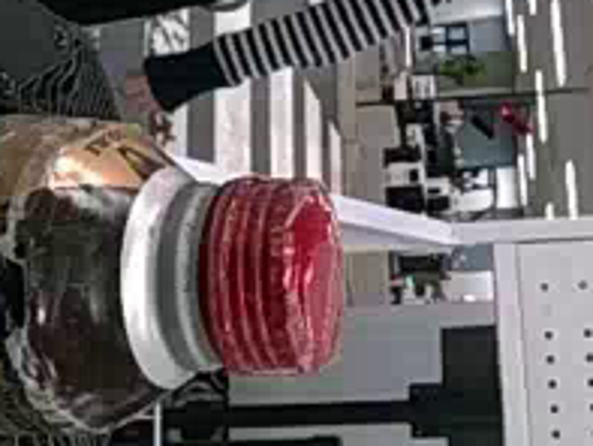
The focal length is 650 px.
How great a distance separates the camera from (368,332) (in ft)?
7.091

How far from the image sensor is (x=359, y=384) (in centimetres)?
212.1

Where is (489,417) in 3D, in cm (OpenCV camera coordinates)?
(39.0, 39.2, 126.5)

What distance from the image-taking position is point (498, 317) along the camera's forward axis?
0.422 m

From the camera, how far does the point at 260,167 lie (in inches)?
162.38

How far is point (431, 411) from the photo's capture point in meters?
1.286

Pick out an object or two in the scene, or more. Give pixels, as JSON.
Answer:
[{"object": "red cap", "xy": [275, 275]}]

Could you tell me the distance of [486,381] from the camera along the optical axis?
1.323 meters

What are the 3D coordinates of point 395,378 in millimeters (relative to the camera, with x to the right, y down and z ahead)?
(329, 510, 2099)

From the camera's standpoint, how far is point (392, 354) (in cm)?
212.1

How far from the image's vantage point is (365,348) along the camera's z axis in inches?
84.63
